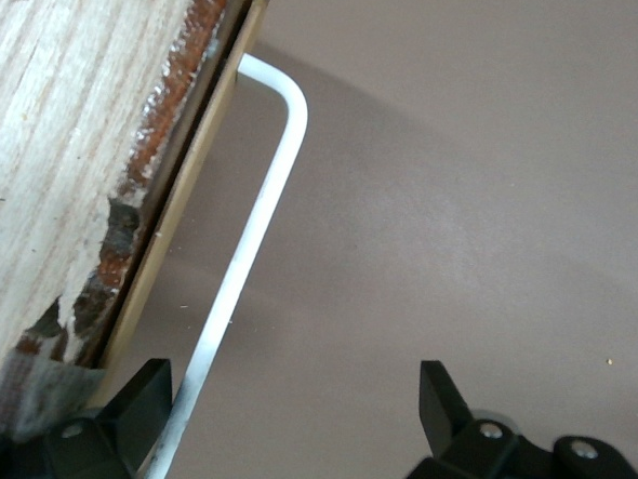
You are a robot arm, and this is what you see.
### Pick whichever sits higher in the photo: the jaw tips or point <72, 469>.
the jaw tips

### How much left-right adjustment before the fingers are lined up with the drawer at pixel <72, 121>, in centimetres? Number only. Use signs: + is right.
-5.3

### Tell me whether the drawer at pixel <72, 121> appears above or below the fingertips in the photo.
above

